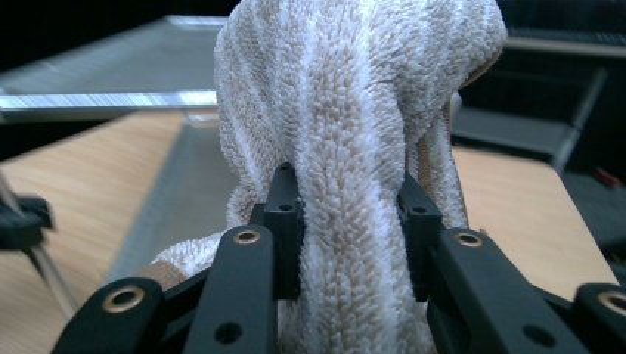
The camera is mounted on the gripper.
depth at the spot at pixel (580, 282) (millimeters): 316
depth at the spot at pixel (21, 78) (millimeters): 216
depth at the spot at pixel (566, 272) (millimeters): 327
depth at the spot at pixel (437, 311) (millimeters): 70
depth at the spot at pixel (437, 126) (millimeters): 111
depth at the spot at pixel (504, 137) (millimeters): 1591
